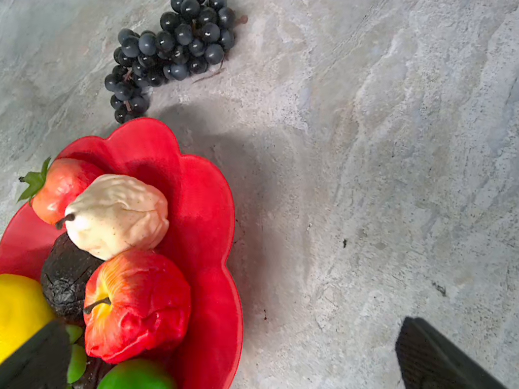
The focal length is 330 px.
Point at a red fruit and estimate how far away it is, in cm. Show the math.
Pixel: (138, 288)
Opposite edges: (85, 306), (190, 306)
Span in the image = 190 - 85 = 105 px
Physical span ≈ 7.1 cm
Distance = focal length · physical span / span in the image = 330 · 7.1 / 105 = 22.3 cm
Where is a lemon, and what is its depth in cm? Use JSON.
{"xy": [7, 313], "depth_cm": 25.0}
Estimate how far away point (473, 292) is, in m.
0.198
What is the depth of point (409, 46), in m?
0.265
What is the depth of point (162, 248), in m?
0.293
